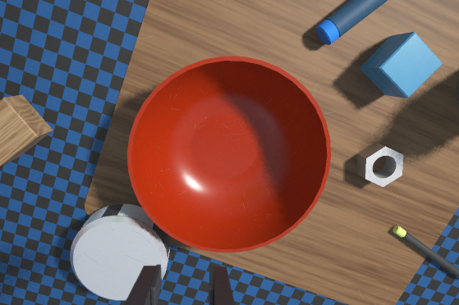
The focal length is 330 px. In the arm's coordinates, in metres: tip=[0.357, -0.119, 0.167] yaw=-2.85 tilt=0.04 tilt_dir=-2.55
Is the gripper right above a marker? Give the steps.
Marker: at (363, 4)
Going straight down, the gripper lands at: (193, 163)
Offset right in the picture ≈ 0.128 m
Offset up in the picture ≈ 0.129 m
Picture right, in the arm's axes = (cos(yaw), sin(yaw)) = (cos(-2.85), sin(-2.85)) = (-0.958, -0.287)
Picture up, in the arm's axes = (-sin(yaw), cos(yaw)) = (0.287, -0.958)
Move = offset right × picture right + offset up × picture up = 0.128 × (-0.958, -0.287) + 0.129 × (0.287, -0.958) = (-0.086, -0.160) m
Target = tip + move = (0.357, -0.119) + (-0.086, -0.160) = (0.271, -0.279) m
Length of the move = √((-0.086)² + (-0.160)²) = 0.182 m
Lined up (within 0.02 m)? 0.182 ≥ 0.02, so no
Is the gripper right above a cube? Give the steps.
Cube: at (401, 65)
Going straight down, the gripper lands at: (193, 163)
Offset right in the picture ≈ 0.156 m
Offset up in the picture ≈ 0.085 m
Picture right, in the arm's axes = (cos(yaw), sin(yaw)) = (cos(-2.85), sin(-2.85)) = (-0.958, -0.287)
Picture up, in the arm's axes = (-sin(yaw), cos(yaw)) = (0.287, -0.958)
Move = offset right × picture right + offset up × picture up = 0.156 × (-0.958, -0.287) + 0.085 × (0.287, -0.958) = (-0.125, -0.126) m
Target = tip + move = (0.357, -0.119) + (-0.125, -0.126) = (0.232, -0.245) m
Length of the move = √((-0.125)² + (-0.126)²) = 0.177 m
Lined up (within 0.02 m)? 0.177 ≥ 0.02, so no
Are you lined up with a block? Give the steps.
Block: at (9, 129)
Going straight down, the gripper lands at: (193, 163)
Offset right in the picture ≈ -0.143 m
Offset up in the picture ≈ 0.035 m
Picture right, in the arm's axes = (cos(yaw), sin(yaw)) = (cos(-2.85), sin(-2.85)) = (-0.958, -0.287)
Picture up, in the arm's axes = (-sin(yaw), cos(yaw)) = (0.287, -0.958)
Move = offset right × picture right + offset up × picture up = -0.143 × (-0.958, -0.287) + 0.035 × (0.287, -0.958) = (0.147, 0.008) m
Target = tip + move = (0.357, -0.119) + (0.147, 0.008) = (0.504, -0.111) m
Length of the move = √(0.147² + 0.008²) = 0.147 m
Lined up (within 0.02 m)? 0.147 ≥ 0.02, so no
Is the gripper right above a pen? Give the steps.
Pen: at (429, 252)
Going straight down, the gripper lands at: (193, 163)
Offset right in the picture ≈ 0.229 m
Offset up in the picture ≈ -0.089 m
Picture right, in the arm's axes = (cos(yaw), sin(yaw)) = (cos(-2.85), sin(-2.85)) = (-0.958, -0.287)
Picture up, in the arm's axes = (-sin(yaw), cos(yaw)) = (0.287, -0.958)
Move = offset right × picture right + offset up × picture up = 0.229 × (-0.958, -0.287) + (-0.089) × (0.287, -0.958) = (-0.245, 0.020) m
Target = tip + move = (0.357, -0.119) + (-0.245, 0.020) = (0.112, -0.099) m
Length of the move = √((-0.245)² + 0.020²) = 0.246 m
Lined up (within 0.02 m)? 0.246 ≥ 0.02, so no
